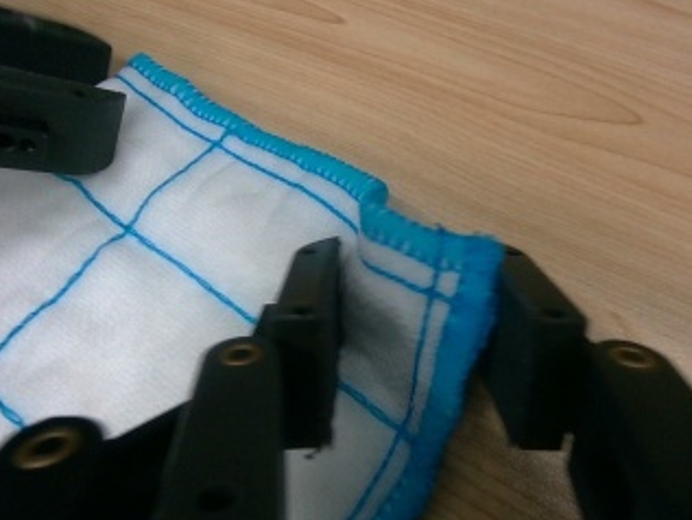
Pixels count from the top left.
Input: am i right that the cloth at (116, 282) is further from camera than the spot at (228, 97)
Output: nope
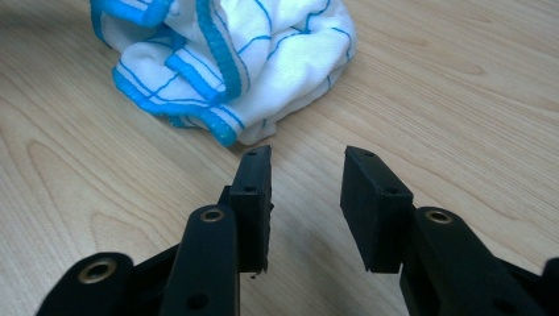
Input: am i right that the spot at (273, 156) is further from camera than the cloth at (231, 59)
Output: yep
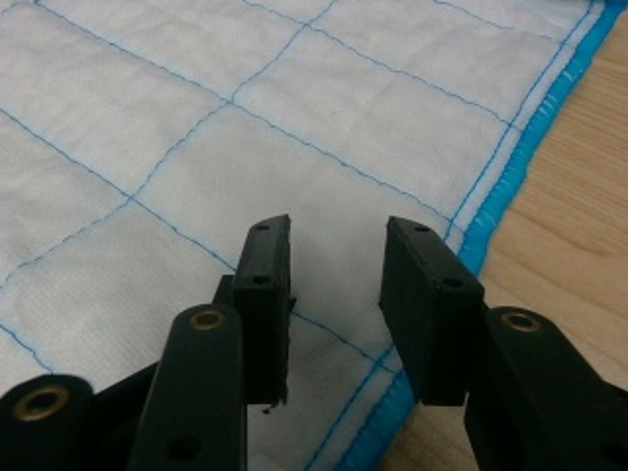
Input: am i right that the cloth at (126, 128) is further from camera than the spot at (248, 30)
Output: nope
